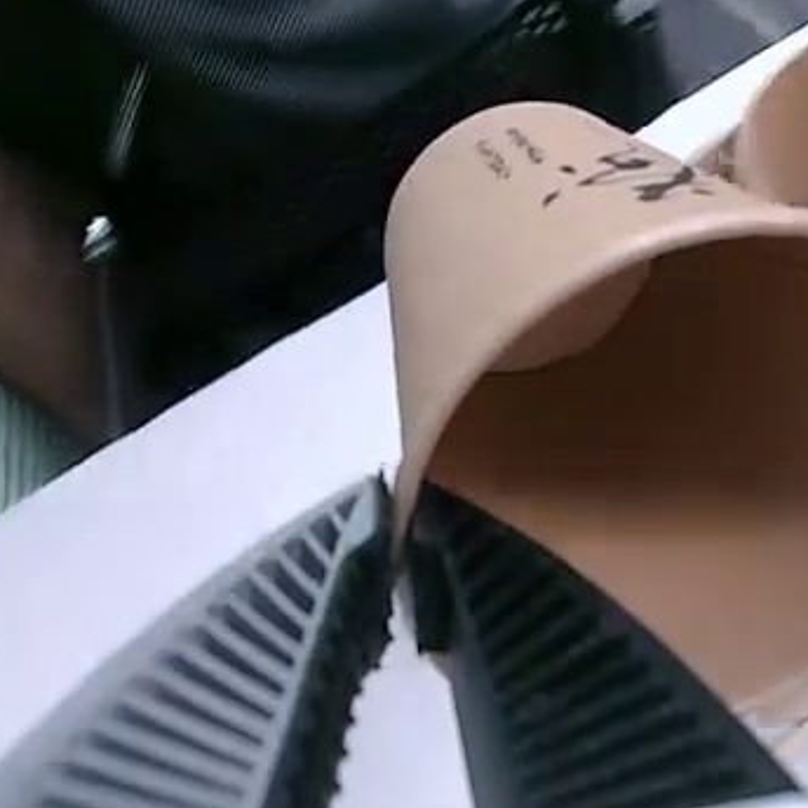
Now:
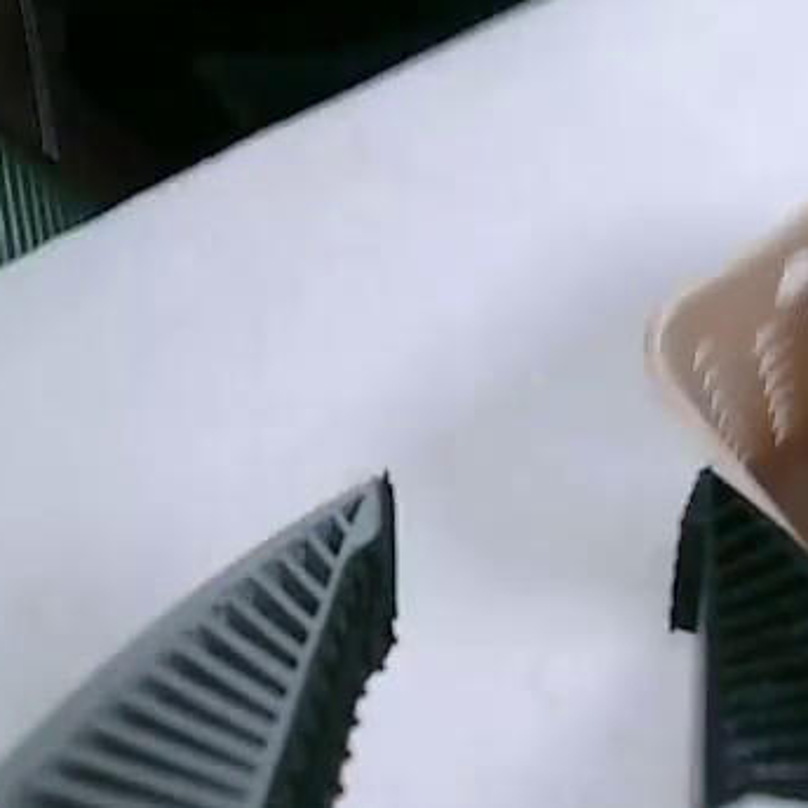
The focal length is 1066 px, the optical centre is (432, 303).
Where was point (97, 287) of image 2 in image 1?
[113, 494]
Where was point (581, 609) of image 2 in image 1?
hidden
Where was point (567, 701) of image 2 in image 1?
hidden
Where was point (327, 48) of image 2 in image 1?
hidden
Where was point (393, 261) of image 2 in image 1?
[361, 439]
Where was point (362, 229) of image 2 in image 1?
[337, 417]
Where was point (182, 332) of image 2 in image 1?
[182, 521]
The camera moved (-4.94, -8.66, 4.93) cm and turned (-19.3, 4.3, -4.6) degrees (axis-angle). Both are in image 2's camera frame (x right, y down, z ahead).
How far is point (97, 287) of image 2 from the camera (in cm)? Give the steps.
Match in image 1: (113, 494)
Lens distortion: small
Without the rotation = (113, 494) rotated by (19.3, -4.3, 4.6) degrees = (23, 101)
Parallax in y = 101 - 287 = -186 px
Pixels from centre = 101 - 303 = -202 px
Depth = (focal length * move down - pixels from centre * move ahead) / parallax = (1066 * (-8.66) - (-202) * 4.93) / (-186) = (-9231.56 - (-995.86)) / (-186) = -8235.7 / (-186) = 44.3 cm
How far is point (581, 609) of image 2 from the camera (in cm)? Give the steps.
Match in image 1: hidden, so can't triangulate
Depth by eye: about 33.3 cm
